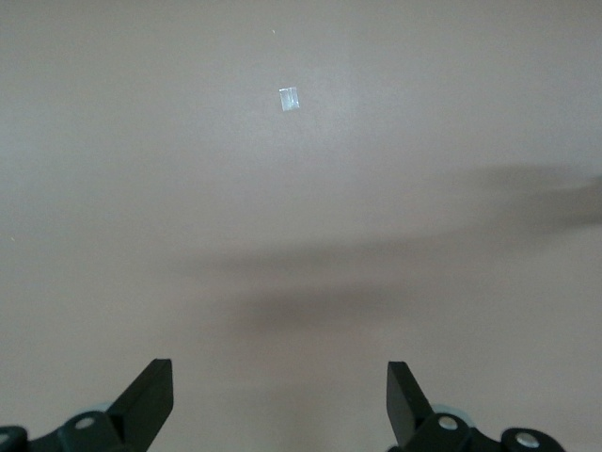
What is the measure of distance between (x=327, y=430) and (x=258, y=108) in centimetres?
52.1

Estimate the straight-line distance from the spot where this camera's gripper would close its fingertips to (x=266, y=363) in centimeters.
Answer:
44.5

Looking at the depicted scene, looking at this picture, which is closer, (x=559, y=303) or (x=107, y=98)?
(x=107, y=98)

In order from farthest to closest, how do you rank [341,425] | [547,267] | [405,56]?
[341,425], [547,267], [405,56]

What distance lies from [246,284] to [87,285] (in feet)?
0.822

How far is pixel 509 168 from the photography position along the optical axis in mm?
521

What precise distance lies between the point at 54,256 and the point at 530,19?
2.504ft

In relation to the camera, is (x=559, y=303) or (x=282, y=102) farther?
(x=559, y=303)

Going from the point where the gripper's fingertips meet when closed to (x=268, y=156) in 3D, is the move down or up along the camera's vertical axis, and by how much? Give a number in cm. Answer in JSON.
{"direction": "up", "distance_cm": 16.7}

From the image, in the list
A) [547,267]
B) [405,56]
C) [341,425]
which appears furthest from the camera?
[341,425]

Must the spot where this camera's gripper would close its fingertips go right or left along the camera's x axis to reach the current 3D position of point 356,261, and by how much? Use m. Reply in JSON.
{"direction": "right", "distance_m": 0.089}

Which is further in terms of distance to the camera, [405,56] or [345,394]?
[345,394]

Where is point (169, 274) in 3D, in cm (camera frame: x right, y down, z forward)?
(-20.5, 6.8, 55.7)

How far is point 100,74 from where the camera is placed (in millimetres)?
507

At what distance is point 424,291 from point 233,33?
462mm

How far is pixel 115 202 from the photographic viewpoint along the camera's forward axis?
21.23 inches

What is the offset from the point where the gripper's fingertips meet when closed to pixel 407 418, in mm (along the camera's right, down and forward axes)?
(44, 0, -45)

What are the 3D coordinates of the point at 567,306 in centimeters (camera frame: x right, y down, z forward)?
(40.6, 11.8, 55.6)

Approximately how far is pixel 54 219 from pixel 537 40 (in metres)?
0.737

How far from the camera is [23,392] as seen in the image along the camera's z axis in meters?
0.595

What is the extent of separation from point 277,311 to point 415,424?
1.516 feet

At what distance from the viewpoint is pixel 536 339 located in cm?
56.5

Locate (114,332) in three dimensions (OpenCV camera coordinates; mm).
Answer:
(-302, 163, 576)

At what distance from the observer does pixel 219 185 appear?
0.532m

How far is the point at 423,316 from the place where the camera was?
22.12 inches

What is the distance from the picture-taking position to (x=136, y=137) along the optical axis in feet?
1.711

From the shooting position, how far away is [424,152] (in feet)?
1.703
